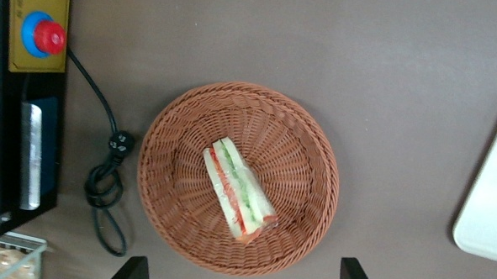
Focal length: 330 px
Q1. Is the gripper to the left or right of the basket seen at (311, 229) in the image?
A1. Left.

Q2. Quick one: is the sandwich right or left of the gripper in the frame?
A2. Left.

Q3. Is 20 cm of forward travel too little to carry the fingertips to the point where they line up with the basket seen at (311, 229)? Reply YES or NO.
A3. YES.

